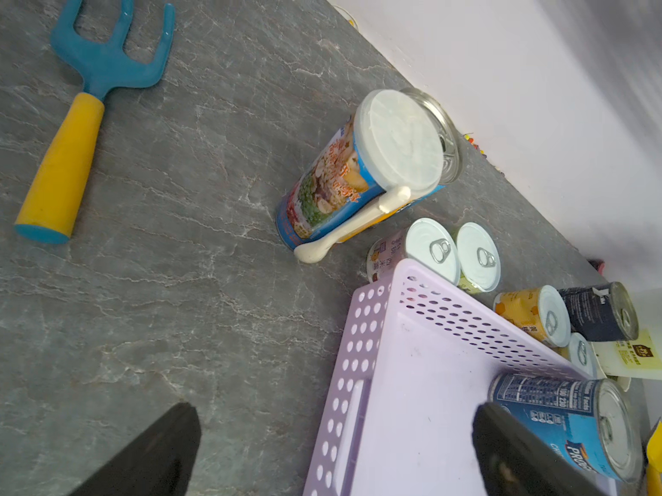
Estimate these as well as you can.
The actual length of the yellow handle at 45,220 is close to 10.3 centimeters.
